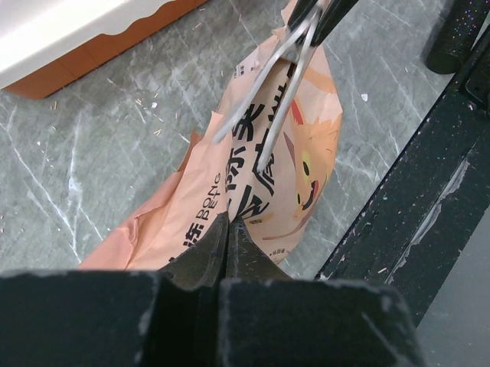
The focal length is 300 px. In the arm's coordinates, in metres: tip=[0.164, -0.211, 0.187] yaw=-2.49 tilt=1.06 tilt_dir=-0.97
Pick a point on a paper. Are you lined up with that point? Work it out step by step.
Paper: at (253, 184)
Where the gripper would land if it went straight down: (224, 231)
Offset right in the image ≈ 0.010 m
Offset up in the image ≈ 0.016 m
Image right, in the arm's axes = (cos(yaw), sin(yaw)) = (cos(-2.49), sin(-2.49)) = (-0.795, -0.606)
Image up, in the arm's axes = (-sin(yaw), cos(yaw)) = (0.606, -0.795)
Move = offset right × image right + offset up × image up = 0.010 × (-0.795, -0.606) + 0.016 × (0.606, -0.795) = (0.002, -0.019) m
Target = tip + move = (0.164, -0.211) + (0.002, -0.019) = (0.166, -0.230) m
Distance to move = √(0.002² + (-0.019)²) = 0.019 m
Lined up (within 0.02 m)? 0.019 < 0.02, so yes
